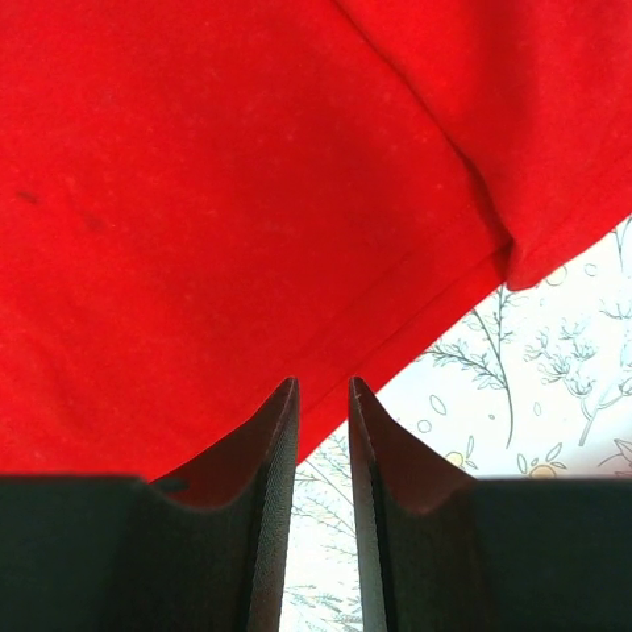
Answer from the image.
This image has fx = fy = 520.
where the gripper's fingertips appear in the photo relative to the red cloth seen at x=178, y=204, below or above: below
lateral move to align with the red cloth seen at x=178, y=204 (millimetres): left: 53
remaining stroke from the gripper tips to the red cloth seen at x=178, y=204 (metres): 0.071
